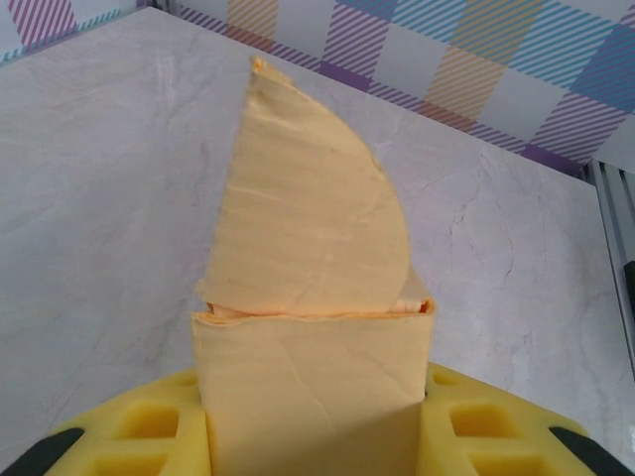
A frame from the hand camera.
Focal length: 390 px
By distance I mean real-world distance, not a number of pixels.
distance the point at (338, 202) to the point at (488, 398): 1.7 inches
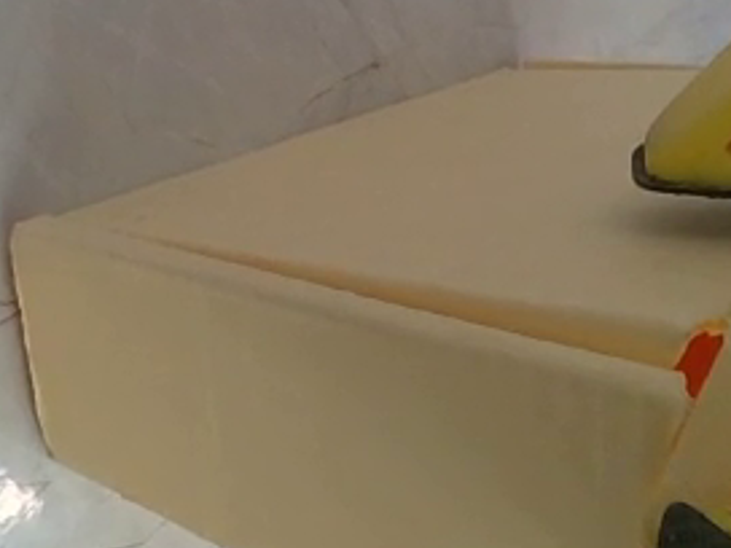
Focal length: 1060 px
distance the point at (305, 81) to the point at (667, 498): 4.9 inches
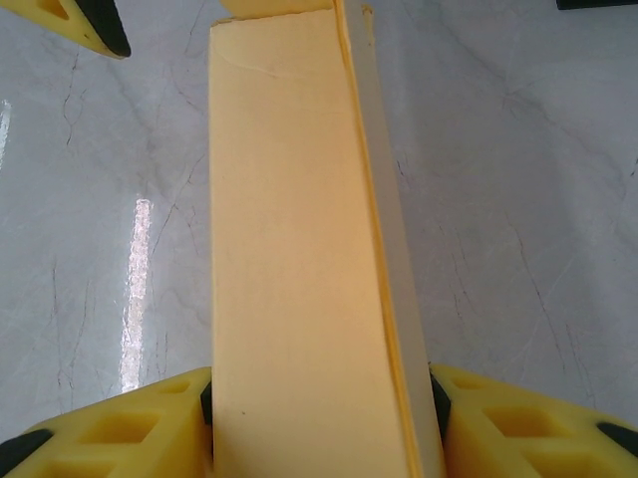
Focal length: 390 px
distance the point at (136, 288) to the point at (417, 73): 7.2 inches
